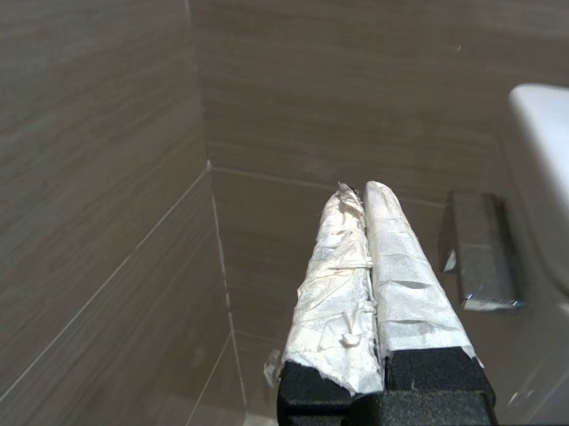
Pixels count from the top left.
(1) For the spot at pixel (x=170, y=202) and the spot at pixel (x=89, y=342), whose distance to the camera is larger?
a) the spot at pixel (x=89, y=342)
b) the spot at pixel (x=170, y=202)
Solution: b) the spot at pixel (x=170, y=202)
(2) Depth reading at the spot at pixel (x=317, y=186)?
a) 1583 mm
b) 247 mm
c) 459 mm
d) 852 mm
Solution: c) 459 mm
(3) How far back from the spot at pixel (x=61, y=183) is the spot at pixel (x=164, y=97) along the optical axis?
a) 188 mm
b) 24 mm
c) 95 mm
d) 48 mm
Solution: c) 95 mm
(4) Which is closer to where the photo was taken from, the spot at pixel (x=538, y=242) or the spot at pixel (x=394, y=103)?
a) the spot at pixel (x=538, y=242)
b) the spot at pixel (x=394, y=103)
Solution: a) the spot at pixel (x=538, y=242)
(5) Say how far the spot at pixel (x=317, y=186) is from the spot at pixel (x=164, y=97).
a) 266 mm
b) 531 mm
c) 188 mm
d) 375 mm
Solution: c) 188 mm
